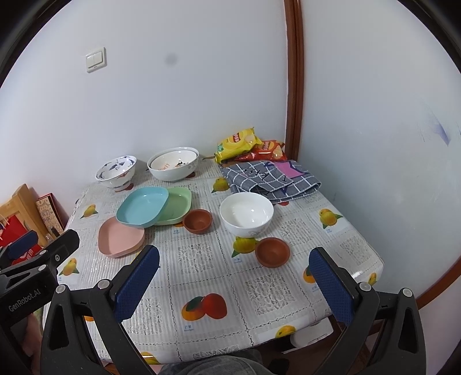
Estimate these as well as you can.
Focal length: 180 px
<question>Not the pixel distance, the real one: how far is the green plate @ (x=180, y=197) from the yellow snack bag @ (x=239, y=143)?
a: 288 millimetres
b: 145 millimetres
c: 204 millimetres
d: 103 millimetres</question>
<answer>a</answer>
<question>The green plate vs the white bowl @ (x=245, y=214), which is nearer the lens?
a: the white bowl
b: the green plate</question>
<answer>a</answer>
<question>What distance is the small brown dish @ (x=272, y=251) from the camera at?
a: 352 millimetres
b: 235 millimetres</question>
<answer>a</answer>
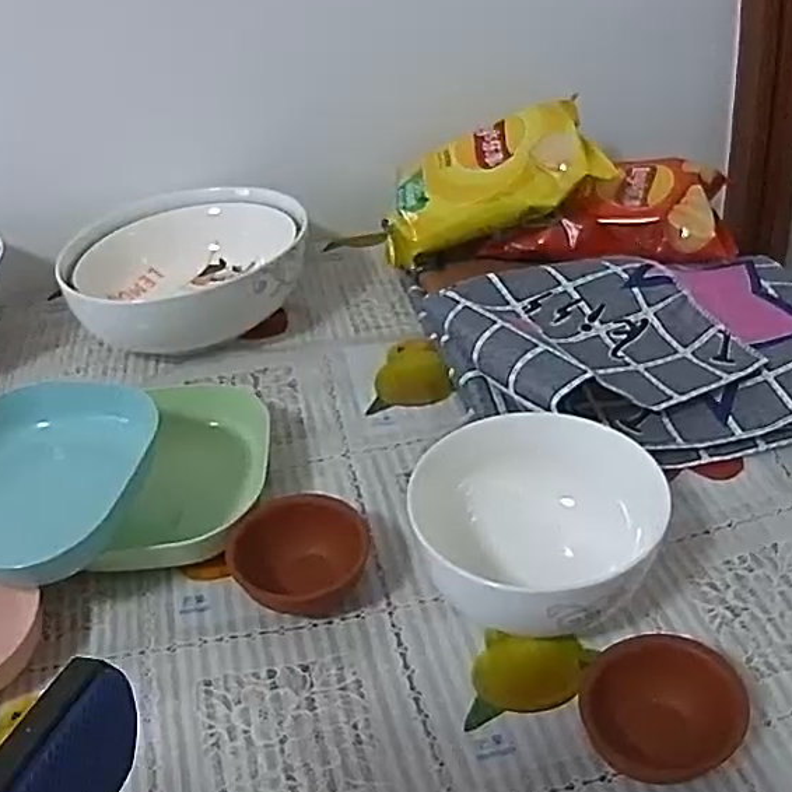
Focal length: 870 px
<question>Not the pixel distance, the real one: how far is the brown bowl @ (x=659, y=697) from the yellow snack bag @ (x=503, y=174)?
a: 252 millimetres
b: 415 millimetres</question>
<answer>b</answer>
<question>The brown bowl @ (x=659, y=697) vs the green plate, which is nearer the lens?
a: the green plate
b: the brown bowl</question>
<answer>b</answer>
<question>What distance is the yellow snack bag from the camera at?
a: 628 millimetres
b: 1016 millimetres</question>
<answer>a</answer>
